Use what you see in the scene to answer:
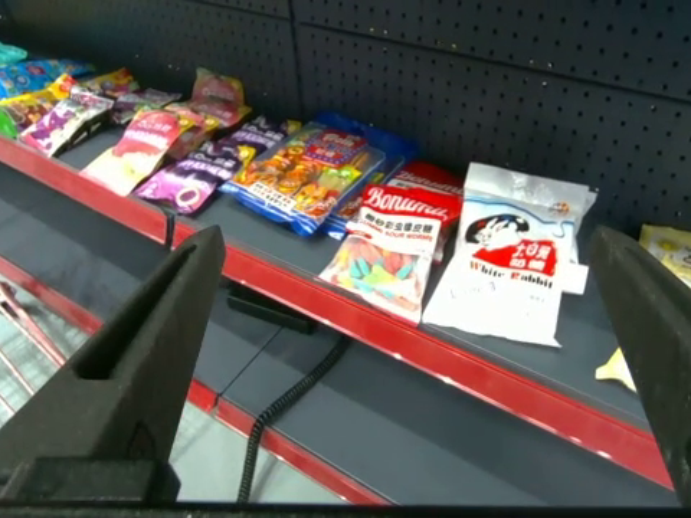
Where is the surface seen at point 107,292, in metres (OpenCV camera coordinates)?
(-0.540, 0.078, 1.110)

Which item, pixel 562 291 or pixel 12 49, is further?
pixel 12 49

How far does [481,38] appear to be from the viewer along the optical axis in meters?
0.571

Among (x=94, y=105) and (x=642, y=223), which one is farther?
(x=94, y=105)

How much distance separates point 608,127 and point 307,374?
25.88 inches

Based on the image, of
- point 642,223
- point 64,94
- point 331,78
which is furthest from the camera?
point 64,94

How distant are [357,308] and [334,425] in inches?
16.04

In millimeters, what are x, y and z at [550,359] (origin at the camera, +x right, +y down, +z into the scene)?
(206, 100, 463)

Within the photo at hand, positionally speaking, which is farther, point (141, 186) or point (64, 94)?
point (64, 94)

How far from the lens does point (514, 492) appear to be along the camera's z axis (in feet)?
2.469

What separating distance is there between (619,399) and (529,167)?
0.334 m

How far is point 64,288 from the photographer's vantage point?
113.0 cm

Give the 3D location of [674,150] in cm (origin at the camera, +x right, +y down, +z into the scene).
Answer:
(38.2, -12.6, 53.0)

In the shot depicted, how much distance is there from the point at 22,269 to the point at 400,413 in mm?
972

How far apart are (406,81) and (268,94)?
0.888 feet

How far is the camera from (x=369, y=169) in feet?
2.165

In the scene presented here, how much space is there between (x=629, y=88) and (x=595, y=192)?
0.458ft

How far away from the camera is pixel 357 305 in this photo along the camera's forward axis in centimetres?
52.8

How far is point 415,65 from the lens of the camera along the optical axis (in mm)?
639

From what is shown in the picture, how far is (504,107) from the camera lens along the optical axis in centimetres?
60.7

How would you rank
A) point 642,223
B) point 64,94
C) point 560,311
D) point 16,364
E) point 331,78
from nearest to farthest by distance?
1. point 560,311
2. point 642,223
3. point 331,78
4. point 64,94
5. point 16,364

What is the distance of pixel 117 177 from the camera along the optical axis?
70.6cm

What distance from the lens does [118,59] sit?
0.990 m
